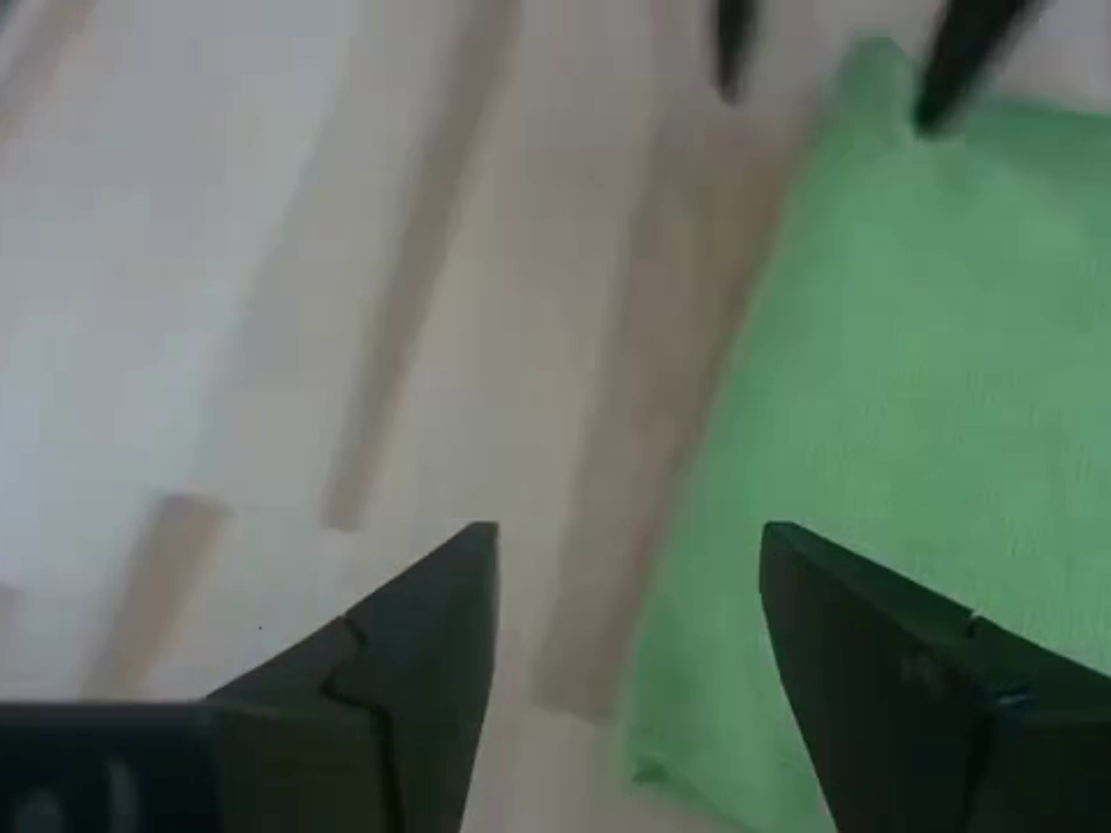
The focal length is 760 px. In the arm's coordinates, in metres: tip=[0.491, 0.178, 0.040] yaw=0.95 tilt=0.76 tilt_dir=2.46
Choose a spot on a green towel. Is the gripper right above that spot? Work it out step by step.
Green towel: at (1008, 406)
Spot straight below the gripper: (596, 604)
Gap right in the picture ≈ 0.097 m
Gap up in the picture ≈ 0.046 m
Picture right, in the arm's axes = (cos(yaw), sin(yaw)) = (cos(0.95), sin(0.95)) = (0.582, 0.813)
Picture up, in the arm's axes = (-sin(yaw), cos(yaw)) = (-0.813, 0.582)
Move = gap right · picture right + gap up · picture up = 0.097 · (0.582, 0.813) + 0.046 · (-0.813, 0.582) = (0.019, 0.106) m
New position = tip + move = (0.491, 0.178) + (0.019, 0.106) = (0.510, 0.284) m
Length of the move = √(0.019² + 0.106²) = 0.108 m
Lined up (within 0.02 m)? 0.108 ≥ 0.02, so no
